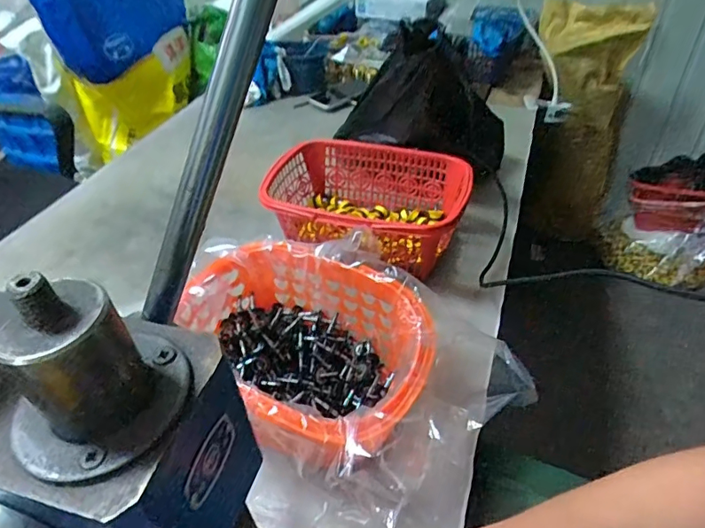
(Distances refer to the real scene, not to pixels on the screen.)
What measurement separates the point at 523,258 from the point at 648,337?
1.358ft

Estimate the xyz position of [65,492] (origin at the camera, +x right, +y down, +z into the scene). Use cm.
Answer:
(-8.1, 6.5, 14.2)

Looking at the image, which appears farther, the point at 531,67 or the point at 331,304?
the point at 531,67

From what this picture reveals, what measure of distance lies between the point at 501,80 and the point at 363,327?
0.913m

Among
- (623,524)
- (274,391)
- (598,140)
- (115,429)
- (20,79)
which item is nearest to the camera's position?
(115,429)

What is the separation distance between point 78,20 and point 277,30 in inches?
19.53

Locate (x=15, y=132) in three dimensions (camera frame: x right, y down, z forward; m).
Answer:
(-1.136, -0.444, 1.695)

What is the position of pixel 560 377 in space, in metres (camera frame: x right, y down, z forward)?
(0.541, 0.296, 1.306)

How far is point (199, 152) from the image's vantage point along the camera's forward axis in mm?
177

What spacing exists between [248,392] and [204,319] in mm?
161

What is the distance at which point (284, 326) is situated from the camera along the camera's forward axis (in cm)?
58.4

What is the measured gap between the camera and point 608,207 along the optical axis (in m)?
1.464

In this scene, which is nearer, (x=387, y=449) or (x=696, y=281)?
(x=387, y=449)

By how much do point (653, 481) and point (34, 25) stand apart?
165.3 centimetres

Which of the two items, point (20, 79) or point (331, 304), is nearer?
point (331, 304)

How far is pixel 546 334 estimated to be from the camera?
1.297 metres

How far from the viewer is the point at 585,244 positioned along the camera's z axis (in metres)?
1.498

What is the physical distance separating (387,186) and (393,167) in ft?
0.118

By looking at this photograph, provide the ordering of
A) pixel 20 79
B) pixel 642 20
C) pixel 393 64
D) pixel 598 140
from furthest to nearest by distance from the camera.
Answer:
pixel 20 79, pixel 598 140, pixel 642 20, pixel 393 64

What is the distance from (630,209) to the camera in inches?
56.72

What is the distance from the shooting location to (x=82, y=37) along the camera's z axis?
4.268ft

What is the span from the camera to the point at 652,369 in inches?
49.53

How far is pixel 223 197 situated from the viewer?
88.0 cm
